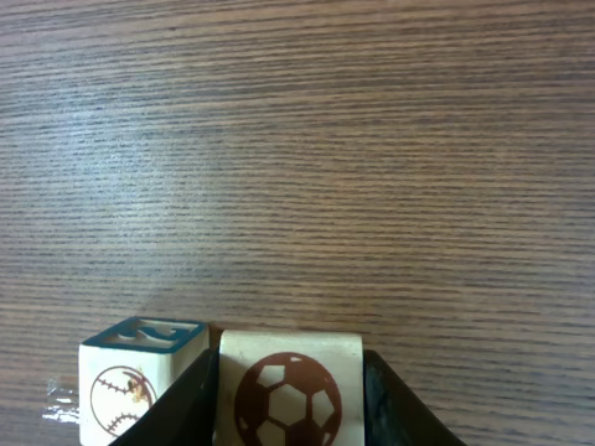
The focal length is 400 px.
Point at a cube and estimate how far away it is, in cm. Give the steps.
Position in the image: (290, 383)
Edge pixels: (220, 388), (362, 388)
Span in the image = 362 - 220 = 142 px
Real span ≈ 3.0 cm
Depth = focal length * real span / span in the image = 400 * 3.0 / 142 = 8.5 cm
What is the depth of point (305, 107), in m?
0.129
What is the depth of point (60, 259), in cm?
14.7
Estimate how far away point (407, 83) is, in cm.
12.4
